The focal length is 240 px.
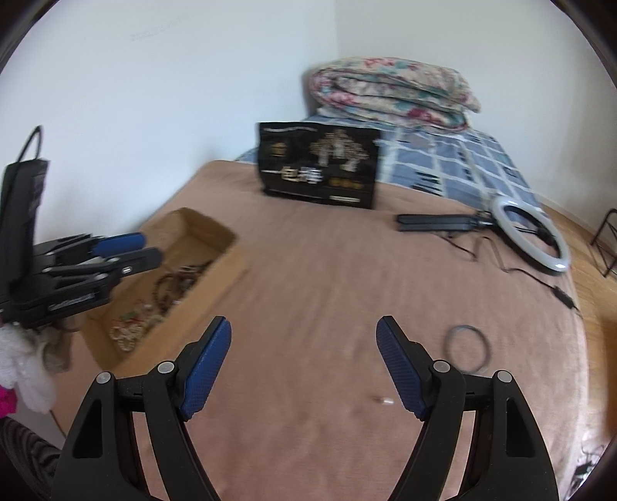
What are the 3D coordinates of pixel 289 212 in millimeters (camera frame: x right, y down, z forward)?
(-27, -82, 434)

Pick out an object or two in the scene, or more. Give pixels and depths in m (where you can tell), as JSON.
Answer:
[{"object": "bed", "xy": [328, 270], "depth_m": 0.334}, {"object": "dark bangle", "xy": [467, 349]}]

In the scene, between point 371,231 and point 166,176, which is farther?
point 166,176

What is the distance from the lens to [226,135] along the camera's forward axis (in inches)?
24.60

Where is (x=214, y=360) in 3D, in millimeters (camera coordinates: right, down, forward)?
(-38, 44, 88)

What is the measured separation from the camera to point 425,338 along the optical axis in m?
0.248

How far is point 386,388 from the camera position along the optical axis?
0.214 meters

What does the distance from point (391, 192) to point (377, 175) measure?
94 millimetres

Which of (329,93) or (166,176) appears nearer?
(166,176)

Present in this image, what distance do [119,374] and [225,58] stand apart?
30.17 inches

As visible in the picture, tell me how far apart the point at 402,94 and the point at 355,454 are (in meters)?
1.097

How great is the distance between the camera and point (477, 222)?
35.8cm

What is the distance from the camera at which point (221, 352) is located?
0.097m

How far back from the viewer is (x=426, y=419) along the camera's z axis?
0.178 feet

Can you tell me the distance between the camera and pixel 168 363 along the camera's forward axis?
0.071 meters

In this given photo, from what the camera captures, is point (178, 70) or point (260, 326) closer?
point (260, 326)

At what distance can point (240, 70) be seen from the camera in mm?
551

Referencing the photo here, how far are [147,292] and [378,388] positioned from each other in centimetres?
35.0
